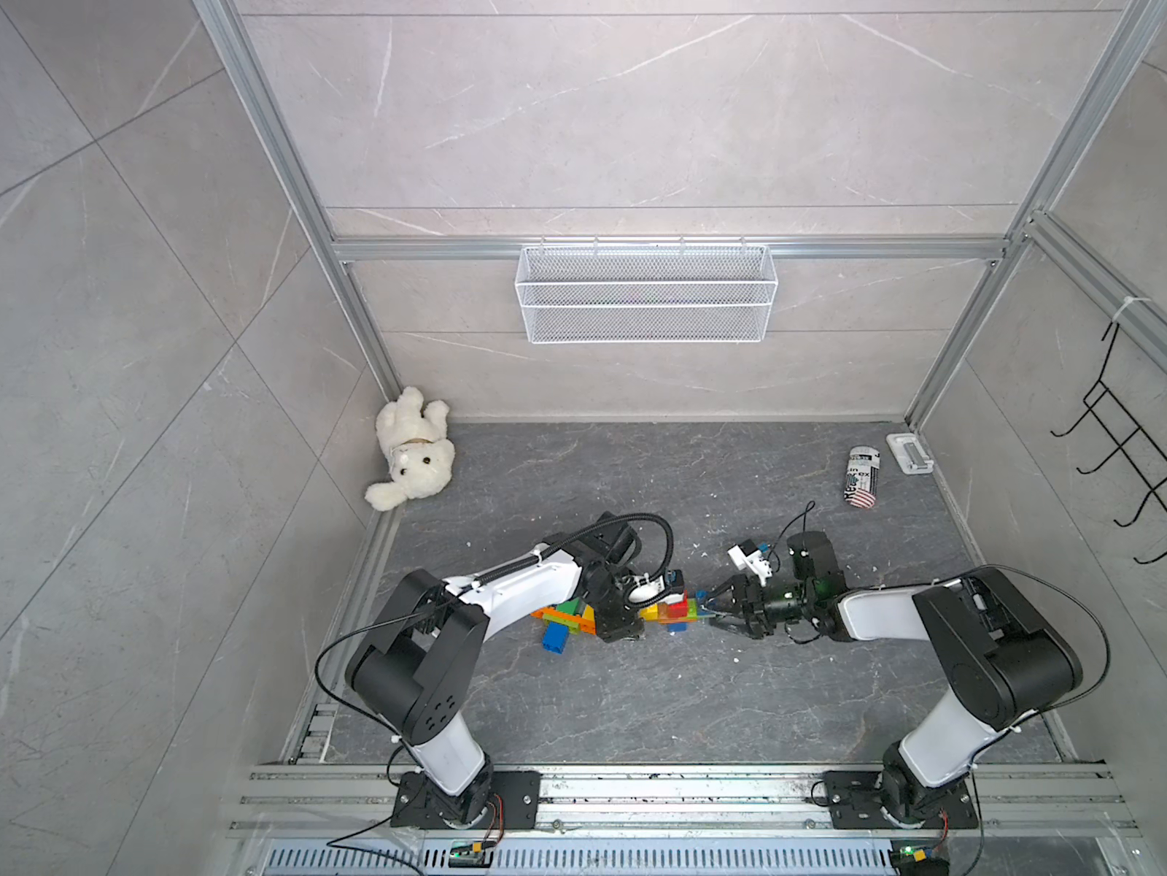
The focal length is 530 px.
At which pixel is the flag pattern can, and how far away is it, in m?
(863, 460), 1.112 m
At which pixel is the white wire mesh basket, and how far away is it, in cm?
(725, 301), 95.5 cm
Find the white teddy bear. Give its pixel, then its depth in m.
(413, 436), 1.093 m
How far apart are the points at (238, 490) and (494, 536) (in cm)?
41.8
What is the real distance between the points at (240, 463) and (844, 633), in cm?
86.8
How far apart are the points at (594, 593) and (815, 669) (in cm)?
42.3
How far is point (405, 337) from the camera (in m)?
1.095
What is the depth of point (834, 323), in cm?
107.5
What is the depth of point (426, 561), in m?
1.003
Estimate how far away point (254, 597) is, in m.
0.779
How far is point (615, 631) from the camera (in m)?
0.789
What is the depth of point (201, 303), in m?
0.690
